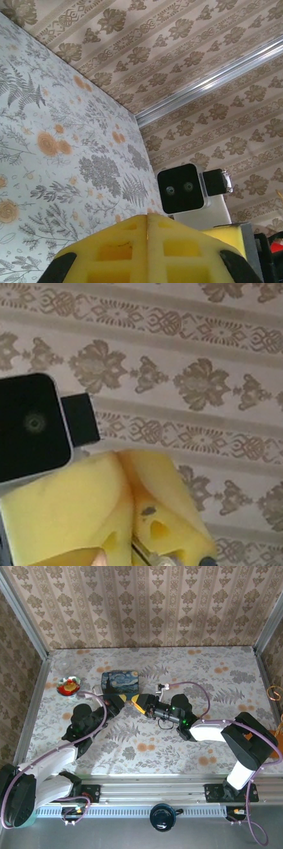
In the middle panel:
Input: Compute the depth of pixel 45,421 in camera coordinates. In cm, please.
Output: 20.8 cm, roughly.
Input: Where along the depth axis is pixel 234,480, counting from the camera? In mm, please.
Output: Maybe 657 mm.
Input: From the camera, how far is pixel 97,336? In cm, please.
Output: The depth is 63.9 cm.
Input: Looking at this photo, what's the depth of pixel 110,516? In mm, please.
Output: That's 116 mm.
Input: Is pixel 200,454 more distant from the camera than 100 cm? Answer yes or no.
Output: No
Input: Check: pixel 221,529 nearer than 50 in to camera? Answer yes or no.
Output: Yes
